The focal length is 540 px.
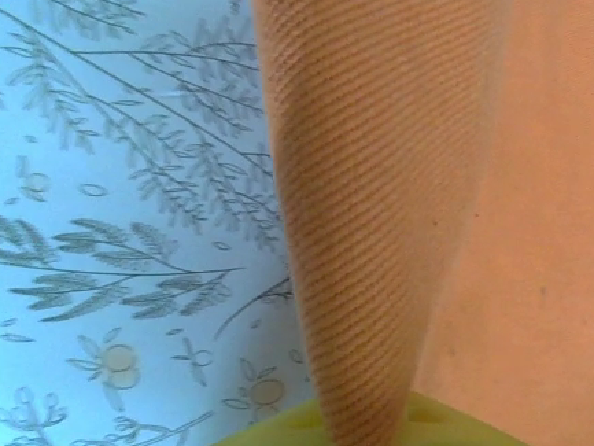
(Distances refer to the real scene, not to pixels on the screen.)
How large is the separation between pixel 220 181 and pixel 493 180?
107 mm

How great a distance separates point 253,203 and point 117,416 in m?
0.09

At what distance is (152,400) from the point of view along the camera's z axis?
0.673ft

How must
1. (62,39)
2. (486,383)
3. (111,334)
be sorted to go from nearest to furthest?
1. (62,39)
2. (111,334)
3. (486,383)

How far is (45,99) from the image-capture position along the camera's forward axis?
17.9cm

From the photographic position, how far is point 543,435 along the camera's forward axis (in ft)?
0.77

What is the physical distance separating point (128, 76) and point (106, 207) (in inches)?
1.76

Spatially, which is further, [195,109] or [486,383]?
[486,383]

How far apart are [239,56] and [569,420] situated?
0.706ft

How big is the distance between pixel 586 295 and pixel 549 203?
4.9 centimetres

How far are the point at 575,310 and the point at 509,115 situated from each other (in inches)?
3.73

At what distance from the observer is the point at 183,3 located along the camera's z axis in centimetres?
18.3

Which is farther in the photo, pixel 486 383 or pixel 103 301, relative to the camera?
pixel 486 383

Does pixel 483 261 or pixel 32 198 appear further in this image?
pixel 483 261

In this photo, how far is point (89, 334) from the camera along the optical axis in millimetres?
195

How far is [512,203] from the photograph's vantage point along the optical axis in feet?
0.70

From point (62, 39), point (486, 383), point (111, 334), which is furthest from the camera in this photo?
point (486, 383)

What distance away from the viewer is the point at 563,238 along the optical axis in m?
0.22

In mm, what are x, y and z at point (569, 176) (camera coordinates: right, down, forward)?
(117, -20, 217)

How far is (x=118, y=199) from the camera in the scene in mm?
189

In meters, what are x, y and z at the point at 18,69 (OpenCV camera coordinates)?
(-0.086, -0.048, 0.176)

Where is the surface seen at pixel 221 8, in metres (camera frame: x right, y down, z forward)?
(-0.025, -0.073, 0.186)

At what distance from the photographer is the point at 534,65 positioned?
204 millimetres
